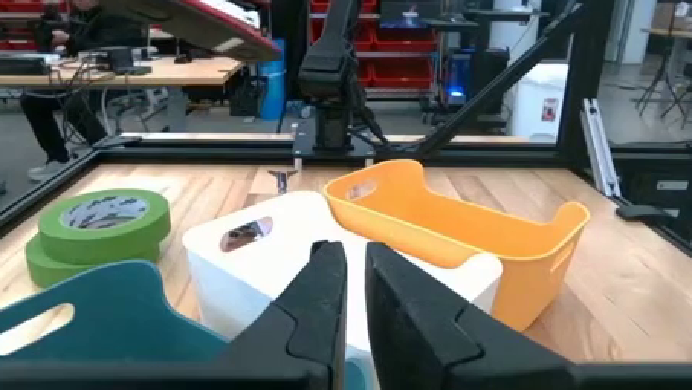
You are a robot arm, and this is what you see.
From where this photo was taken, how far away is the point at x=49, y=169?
Somewhere near 300 cm.
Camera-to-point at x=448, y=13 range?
Depth: 383 cm.
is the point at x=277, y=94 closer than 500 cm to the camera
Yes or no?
yes
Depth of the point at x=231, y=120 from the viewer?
That's 342 cm.
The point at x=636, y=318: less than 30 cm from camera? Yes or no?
no
